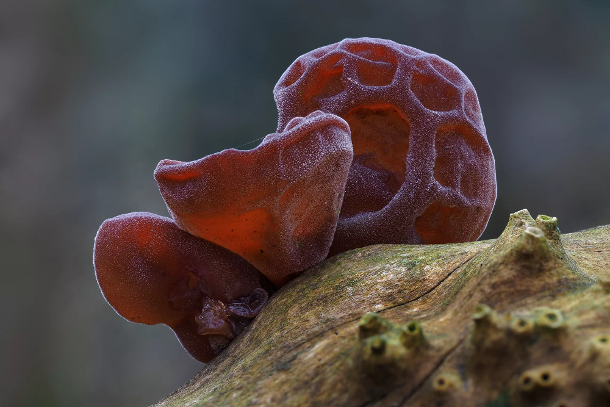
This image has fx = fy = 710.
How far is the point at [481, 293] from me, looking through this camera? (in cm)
8.3 cm
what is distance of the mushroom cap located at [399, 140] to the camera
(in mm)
116 mm
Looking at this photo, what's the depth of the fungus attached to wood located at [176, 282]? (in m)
0.111 m
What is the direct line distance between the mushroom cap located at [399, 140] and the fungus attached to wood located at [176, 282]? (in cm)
4.2 cm
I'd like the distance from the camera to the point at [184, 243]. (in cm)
10.9 cm
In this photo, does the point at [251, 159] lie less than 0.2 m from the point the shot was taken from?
yes
